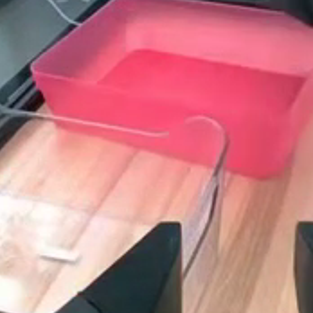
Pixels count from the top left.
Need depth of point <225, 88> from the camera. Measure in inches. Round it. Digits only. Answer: 24
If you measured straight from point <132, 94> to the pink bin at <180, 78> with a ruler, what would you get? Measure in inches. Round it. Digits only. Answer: 6
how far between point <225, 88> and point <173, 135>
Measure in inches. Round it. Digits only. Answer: 5
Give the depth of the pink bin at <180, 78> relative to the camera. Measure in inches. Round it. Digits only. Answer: 25
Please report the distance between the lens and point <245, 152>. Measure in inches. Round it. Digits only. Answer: 19
